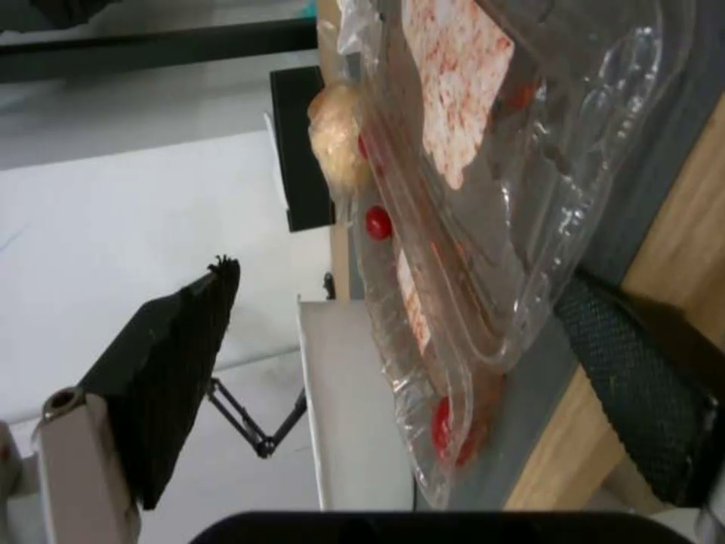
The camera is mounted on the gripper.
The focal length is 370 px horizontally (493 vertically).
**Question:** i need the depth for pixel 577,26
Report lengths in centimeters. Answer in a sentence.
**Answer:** From the viewpoint of this photo, pixel 577,26 is 10.3 centimeters away.

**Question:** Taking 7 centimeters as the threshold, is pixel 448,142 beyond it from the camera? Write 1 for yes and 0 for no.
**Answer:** 1

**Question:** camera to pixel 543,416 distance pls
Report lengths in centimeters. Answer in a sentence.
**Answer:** Pixel 543,416 appears at a camera distance of 15.8 centimeters.

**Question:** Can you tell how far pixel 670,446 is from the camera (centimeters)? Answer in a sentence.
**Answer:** Measured from the camera, pixel 670,446 is 7.6 centimeters away.

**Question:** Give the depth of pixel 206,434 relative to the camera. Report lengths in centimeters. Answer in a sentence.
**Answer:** The distance between the camera and pixel 206,434 comes out to 110.6 centimeters.

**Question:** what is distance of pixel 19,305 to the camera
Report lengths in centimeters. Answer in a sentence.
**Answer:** The distance from the camera to pixel 19,305 is 83.5 centimeters.

